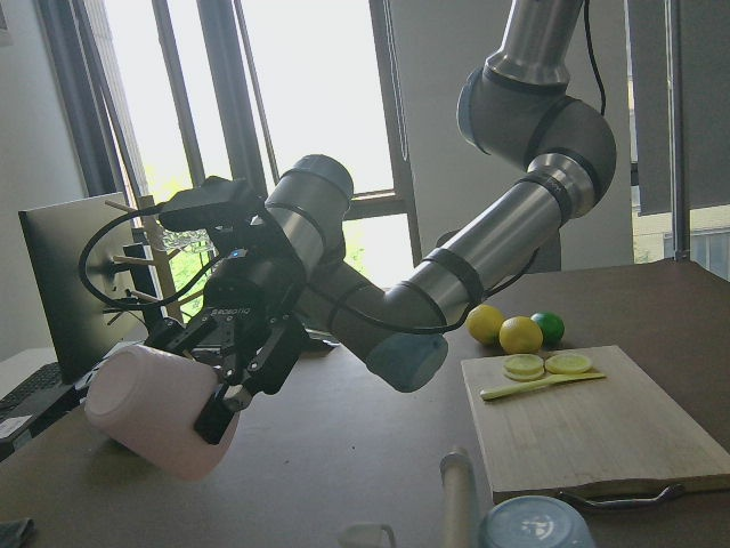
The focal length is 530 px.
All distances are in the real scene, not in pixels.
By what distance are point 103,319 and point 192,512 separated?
63.9 cm

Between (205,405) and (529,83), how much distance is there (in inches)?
20.21

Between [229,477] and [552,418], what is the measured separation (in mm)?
399

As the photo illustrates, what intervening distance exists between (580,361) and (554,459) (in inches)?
8.91

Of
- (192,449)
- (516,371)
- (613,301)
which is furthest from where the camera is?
(613,301)

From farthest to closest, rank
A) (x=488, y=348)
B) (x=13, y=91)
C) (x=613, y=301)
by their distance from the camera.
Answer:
(x=13, y=91), (x=613, y=301), (x=488, y=348)

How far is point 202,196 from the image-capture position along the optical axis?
40.3 centimetres

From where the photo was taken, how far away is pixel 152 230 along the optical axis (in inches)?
36.40

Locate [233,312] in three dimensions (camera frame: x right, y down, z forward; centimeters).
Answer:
(-10.2, 2.7, 41.1)

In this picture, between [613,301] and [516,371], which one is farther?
[613,301]

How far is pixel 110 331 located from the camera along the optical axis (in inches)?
44.06

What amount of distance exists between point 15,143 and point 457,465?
2.80 m

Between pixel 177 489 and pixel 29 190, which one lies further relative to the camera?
pixel 29 190

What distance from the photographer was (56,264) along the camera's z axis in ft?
3.10

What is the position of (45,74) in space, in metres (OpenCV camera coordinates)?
(-1.630, -1.029, 2.686)

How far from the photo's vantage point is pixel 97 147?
293.3 cm

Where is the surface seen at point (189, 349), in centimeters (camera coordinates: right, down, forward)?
(-13.2, 5.5, 40.0)

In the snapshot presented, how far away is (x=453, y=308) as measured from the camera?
20.65 inches

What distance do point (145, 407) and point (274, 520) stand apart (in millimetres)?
299

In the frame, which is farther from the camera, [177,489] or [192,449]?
[177,489]

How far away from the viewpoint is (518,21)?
2.026 ft

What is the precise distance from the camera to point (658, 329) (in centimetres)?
88.9

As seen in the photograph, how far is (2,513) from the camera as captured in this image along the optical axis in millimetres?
639
